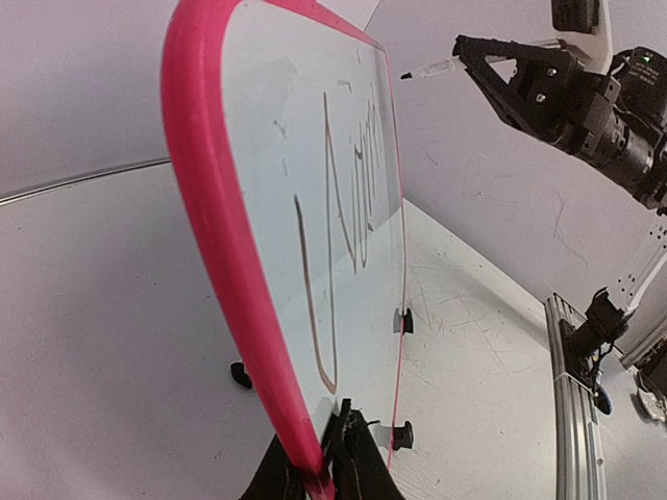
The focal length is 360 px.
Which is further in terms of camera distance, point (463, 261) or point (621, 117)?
point (463, 261)

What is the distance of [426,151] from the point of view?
0.799 meters

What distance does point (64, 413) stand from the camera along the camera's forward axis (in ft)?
0.610

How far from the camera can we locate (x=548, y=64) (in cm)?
18.6

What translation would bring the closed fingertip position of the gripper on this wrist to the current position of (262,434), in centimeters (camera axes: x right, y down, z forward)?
(-5.0, 10.0, 15.8)

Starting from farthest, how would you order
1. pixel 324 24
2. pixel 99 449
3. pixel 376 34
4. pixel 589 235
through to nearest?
pixel 376 34, pixel 589 235, pixel 99 449, pixel 324 24

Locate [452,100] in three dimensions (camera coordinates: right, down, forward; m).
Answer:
(0.294, -0.327, 0.733)

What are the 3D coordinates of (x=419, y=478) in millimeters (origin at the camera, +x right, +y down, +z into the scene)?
(87, 215, 269)

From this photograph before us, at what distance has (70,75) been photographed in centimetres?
30.9

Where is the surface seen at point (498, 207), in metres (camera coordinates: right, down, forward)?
(0.403, -0.083, 0.753)

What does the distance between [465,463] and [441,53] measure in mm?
791

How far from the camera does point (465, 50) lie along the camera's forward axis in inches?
7.77

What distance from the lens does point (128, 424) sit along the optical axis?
0.207 meters

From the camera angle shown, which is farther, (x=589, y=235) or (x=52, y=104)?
(x=589, y=235)

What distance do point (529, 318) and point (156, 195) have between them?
704 millimetres

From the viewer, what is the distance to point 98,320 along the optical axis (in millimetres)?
258

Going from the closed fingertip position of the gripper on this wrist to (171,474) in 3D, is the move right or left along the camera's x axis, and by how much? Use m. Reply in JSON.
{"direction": "left", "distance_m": 0.106}

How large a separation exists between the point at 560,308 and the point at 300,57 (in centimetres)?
85.4

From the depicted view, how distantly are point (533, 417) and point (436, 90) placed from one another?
0.693m

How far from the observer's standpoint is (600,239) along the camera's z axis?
648 mm

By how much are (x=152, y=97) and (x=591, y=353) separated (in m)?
0.892

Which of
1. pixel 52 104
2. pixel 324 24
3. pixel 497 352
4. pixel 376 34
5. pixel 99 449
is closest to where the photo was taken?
pixel 324 24

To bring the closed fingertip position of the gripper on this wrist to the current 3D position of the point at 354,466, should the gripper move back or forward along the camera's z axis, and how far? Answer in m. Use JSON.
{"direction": "back", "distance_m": 0.029}

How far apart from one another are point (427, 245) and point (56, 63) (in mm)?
663

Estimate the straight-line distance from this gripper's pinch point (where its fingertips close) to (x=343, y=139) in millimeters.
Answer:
96

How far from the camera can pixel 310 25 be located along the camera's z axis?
0.086 metres

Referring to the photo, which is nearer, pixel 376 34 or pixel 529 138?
pixel 529 138
